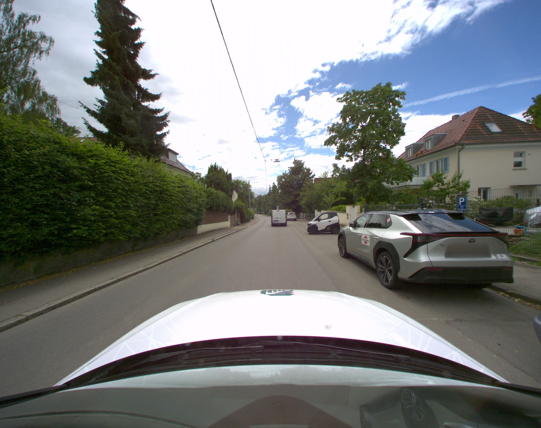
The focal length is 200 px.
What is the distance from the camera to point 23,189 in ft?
13.7

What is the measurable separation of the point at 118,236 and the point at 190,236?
6.66 m

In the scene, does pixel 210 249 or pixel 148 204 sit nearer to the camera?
pixel 148 204

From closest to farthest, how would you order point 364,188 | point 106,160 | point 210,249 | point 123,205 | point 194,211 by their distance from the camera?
1. point 106,160
2. point 123,205
3. point 210,249
4. point 194,211
5. point 364,188

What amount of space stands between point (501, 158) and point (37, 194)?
27.8 metres

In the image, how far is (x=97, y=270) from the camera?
564 cm

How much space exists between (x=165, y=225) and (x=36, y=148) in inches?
203

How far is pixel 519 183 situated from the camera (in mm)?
17129

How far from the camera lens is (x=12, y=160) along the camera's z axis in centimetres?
398

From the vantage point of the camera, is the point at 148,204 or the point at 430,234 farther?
the point at 148,204

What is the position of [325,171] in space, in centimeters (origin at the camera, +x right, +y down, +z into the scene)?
(859, -688, 3381)

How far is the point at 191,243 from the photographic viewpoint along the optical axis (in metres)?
10.8

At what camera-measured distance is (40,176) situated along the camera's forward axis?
4.51 m

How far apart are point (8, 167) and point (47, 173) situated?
697mm

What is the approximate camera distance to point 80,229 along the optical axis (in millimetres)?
5593

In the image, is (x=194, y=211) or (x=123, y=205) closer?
(x=123, y=205)

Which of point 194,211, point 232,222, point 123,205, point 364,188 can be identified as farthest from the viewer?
point 232,222

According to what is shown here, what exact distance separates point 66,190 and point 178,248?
5053 millimetres

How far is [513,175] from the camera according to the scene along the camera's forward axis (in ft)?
56.2

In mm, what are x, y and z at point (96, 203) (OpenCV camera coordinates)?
(-5070, -260, 5763)

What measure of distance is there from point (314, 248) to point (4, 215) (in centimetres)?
859

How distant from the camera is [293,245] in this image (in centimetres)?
981

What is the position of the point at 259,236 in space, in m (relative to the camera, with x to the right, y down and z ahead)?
(-0.96, 1.56, 13.50)
